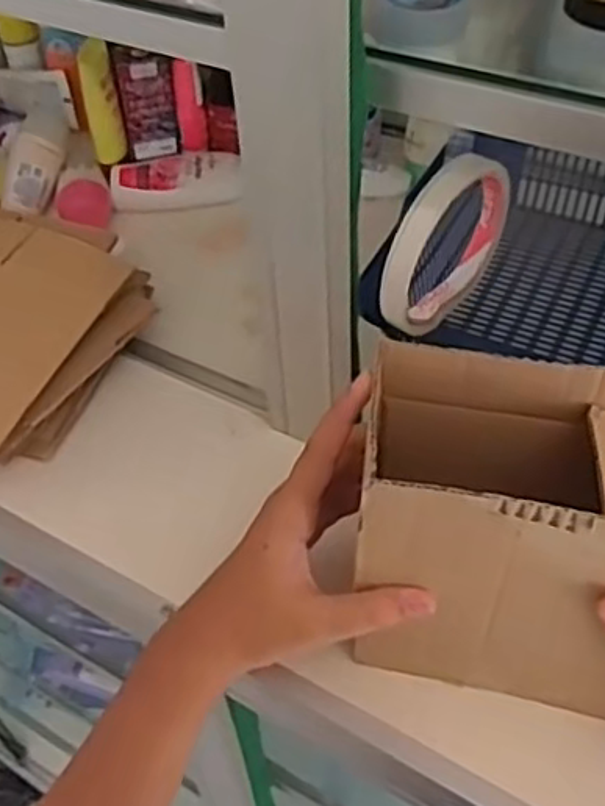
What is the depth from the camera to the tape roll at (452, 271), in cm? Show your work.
Opposite edges: (495, 160), (391, 326)
Physical span across the line of sight ≈ 9.4 cm
Span in pixels = √((495 - 391)² + (326 - 160)²) = 196 px
Focal length ≈ 870 px
Depth = focal length · physical span / span in pixels = 870 · 9.4 / 196 = 41.7 cm
